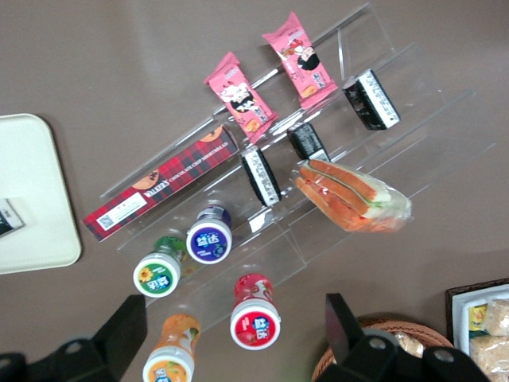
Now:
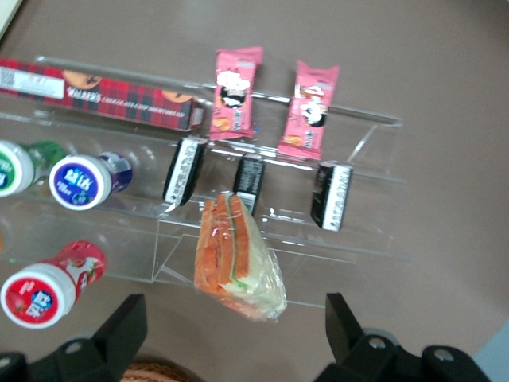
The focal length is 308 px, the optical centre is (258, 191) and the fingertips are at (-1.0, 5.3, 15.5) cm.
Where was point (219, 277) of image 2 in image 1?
[358, 211]
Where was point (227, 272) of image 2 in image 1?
[361, 203]
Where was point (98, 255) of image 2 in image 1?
[259, 277]
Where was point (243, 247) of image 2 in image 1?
[354, 181]
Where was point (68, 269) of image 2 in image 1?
[255, 295]
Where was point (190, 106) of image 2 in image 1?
[226, 133]
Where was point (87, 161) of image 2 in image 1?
[202, 224]
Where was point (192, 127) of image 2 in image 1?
[238, 146]
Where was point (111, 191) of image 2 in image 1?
[230, 230]
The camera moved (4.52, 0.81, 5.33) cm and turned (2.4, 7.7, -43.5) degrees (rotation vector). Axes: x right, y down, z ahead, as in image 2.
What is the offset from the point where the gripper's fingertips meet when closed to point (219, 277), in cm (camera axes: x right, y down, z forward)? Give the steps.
Same point in image 1: (358, 211)
Lens distortion: small
Corrected for the turn = (358, 211) rotated by (-2.4, -7.7, 43.5) degrees = (274, 270)
Parallax in x = 274 - 219 = 55 px
Pixels from centre = 274 - 258 = 16 px
Depth = (focal length * move right - pixels from centre * move ahead) / parallax = (308 * 4.52 - 16 * 5.33) / 55 = (1392.16 - 85.28) / 55 = 1306.88 / 55 = 23.8 cm
Right of the camera = (x - centre x) * depth / focal length = (219 - 258) * 23.8 / 308 = -3.0 cm
Down from the camera = (y - centre y) * depth / focal length = (277 - 191) * 23.8 / 308 = 6.6 cm
From the fingertips = (right, down, depth) - fingertips = (-3.0, 6.6, 23.8) - (-1.0, 5.3, 15.5) = (-2.0, 1.3, 8.3) cm
Between the fingers? no
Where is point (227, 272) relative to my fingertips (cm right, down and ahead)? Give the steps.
Same point in image 1: (361, 203)
Lens distortion: small
Corrected for the turn = (361, 203) rotated by (-2.4, -7.7, 43.5) degrees = (281, 266)
Parallax in x = 281 - 227 = 54 px
Pixels from centre = 281 - 258 = 23 px
Depth = (focal length * move right - pixels from centre * move ahead) / parallax = (308 * 4.52 - 23 * 5.33) / 54 = (1392.16 - 122.59) / 54 = 1269.57 / 54 = 23.5 cm
Right of the camera = (x - centre x) * depth / focal length = (227 - 258) * 23.5 / 308 = -2.4 cm
Down from the camera = (y - centre y) * depth / focal length = (272 - 191) * 23.5 / 308 = 6.2 cm
From the fingertips = (right, down, depth) - fingertips = (-2.4, 6.2, 23.5) - (-1.0, 5.3, 15.5) = (-1.4, 0.9, 8.0) cm
Between the fingers? no
